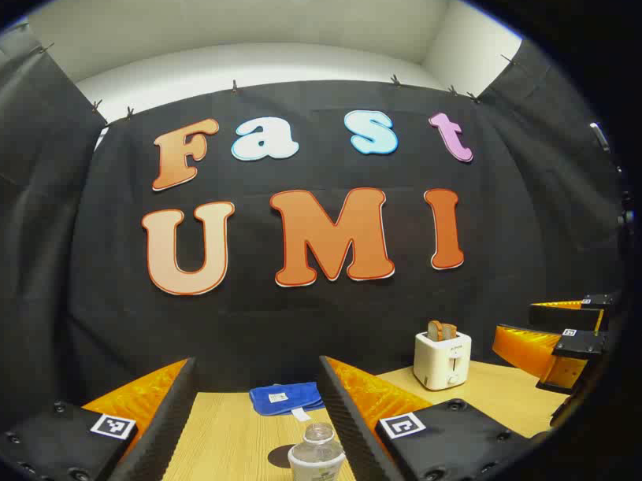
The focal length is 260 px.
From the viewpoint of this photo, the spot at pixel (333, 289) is 69.1 cm away.
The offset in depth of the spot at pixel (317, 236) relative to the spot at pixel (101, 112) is -11.6 cm.
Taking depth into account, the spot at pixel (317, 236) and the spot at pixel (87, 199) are 86.0 cm apart.
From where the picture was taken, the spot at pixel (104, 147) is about 72.2 cm away.
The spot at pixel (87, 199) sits 62.1 cm from the camera.
